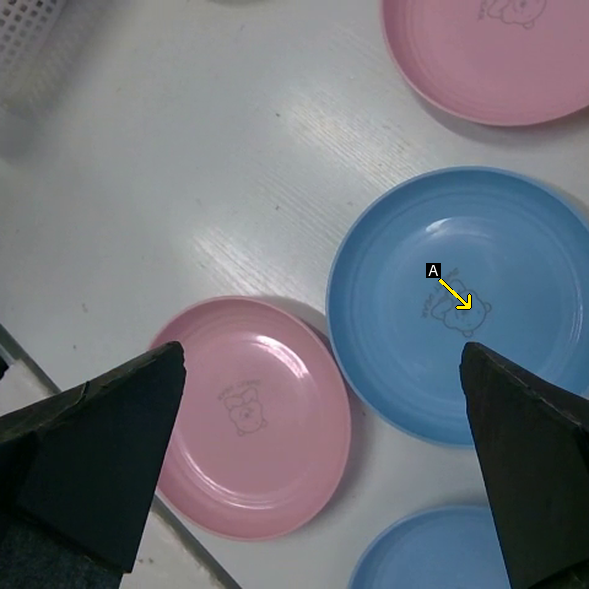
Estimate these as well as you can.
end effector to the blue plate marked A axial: 14.0 cm
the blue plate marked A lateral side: Right
